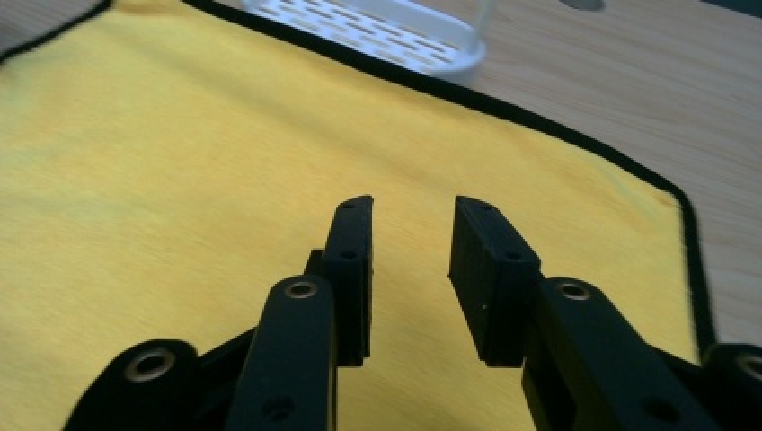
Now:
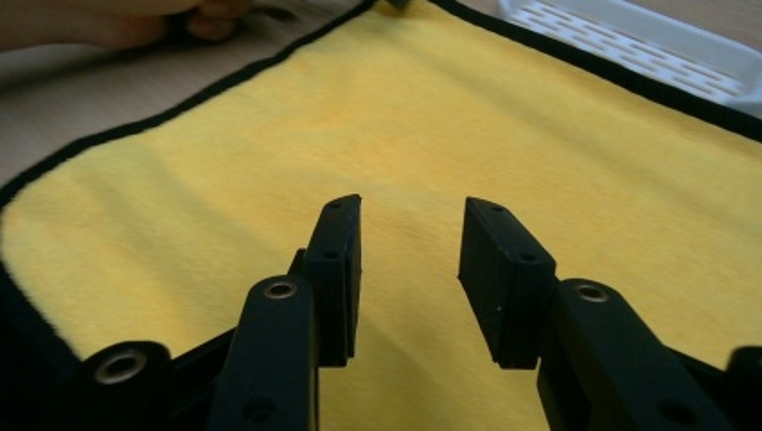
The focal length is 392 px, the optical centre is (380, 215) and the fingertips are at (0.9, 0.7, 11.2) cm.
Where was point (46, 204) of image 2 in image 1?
out of view
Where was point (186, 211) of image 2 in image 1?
out of view
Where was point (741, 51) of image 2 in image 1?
[455, 24]
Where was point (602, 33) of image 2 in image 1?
[348, 15]
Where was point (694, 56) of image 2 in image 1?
[425, 31]
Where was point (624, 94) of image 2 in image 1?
[354, 73]
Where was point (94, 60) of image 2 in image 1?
out of view
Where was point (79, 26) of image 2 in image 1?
out of view
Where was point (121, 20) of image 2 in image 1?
out of view
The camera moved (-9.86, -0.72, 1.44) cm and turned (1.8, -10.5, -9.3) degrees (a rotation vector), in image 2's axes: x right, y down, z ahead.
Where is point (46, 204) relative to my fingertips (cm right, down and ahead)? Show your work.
In image 1: out of view, so can't triangulate
Estimated depth: about 16.2 cm
Right of the camera: about -14.0 cm
Down from the camera: about -0.4 cm
Offset = (right, down, depth) - fingertips = (-14.0, -0.4, 16.2) - (0.9, 0.7, 11.2) = (-14.9, -1.1, 5.0) cm
Between the fingers? no
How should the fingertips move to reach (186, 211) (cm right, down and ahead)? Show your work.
In image 1: out of view, so can't triangulate
Estimated depth: about 16.3 cm
Right of the camera = (x - centre x) * depth / focal length = (186 - 380) * 16.3 / 392 = -8.1 cm
Down from the camera = (y - centre y) * depth / focal length = (211 - 215) * 16.3 / 392 = -0.2 cm
Offset = (right, down, depth) - fingertips = (-8.1, -0.2, 16.3) - (0.9, 0.7, 11.2) = (-9.0, -0.9, 5.1) cm
Between the fingers? no
